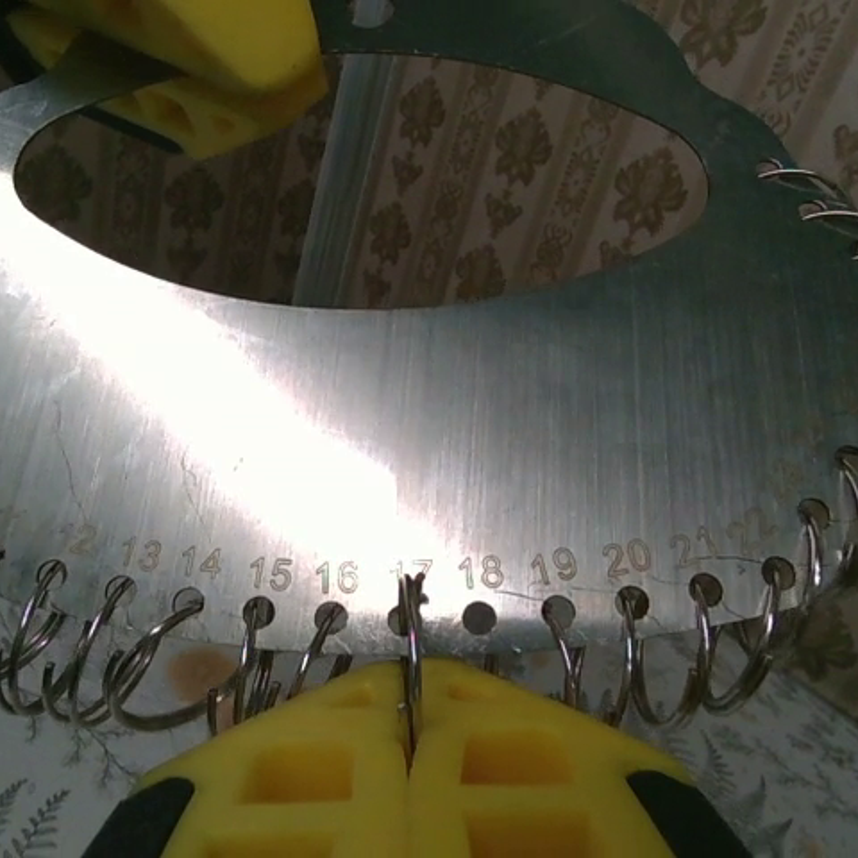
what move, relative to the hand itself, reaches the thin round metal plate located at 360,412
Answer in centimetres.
Looks like 0.7 cm to the left, 3.0 cm up and 2.5 cm forward.
